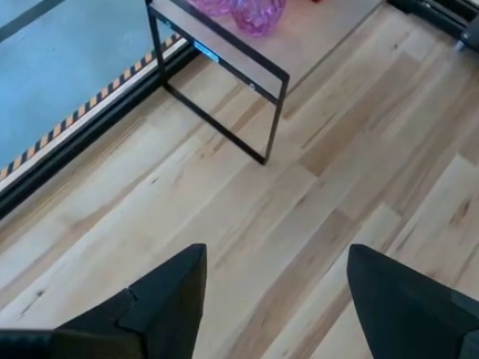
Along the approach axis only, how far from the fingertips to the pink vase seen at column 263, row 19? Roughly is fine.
0.33 meters
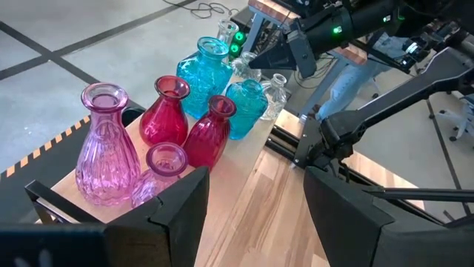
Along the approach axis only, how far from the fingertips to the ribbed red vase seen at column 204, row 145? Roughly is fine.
0.20 meters
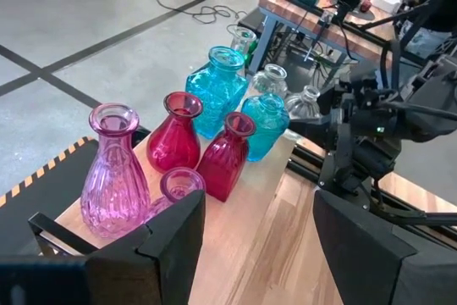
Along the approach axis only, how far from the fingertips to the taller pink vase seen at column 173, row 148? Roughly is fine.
0.21 meters
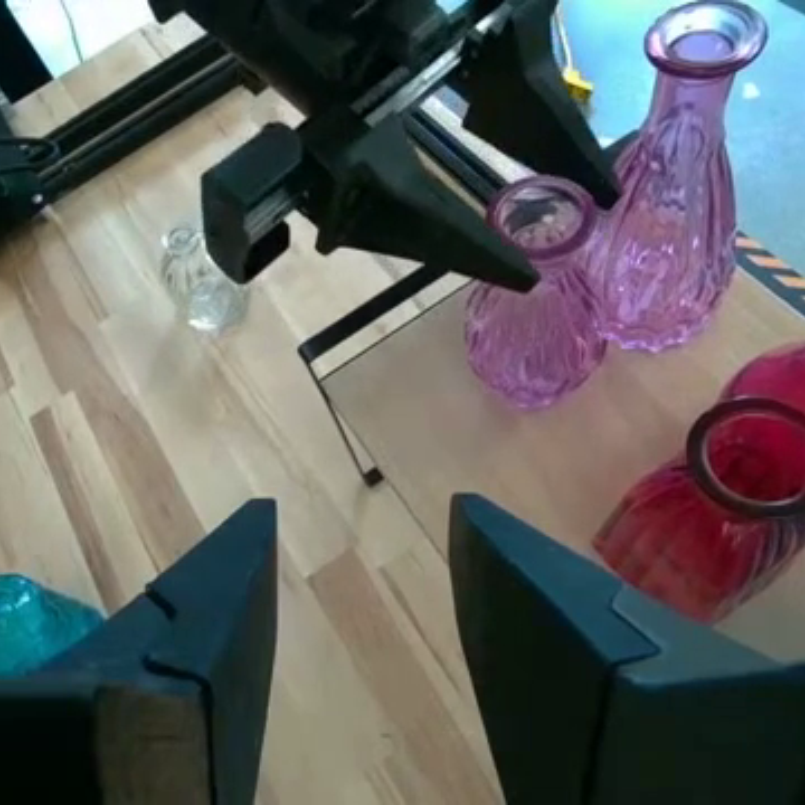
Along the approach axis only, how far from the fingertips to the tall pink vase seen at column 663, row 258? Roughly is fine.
0.20 meters
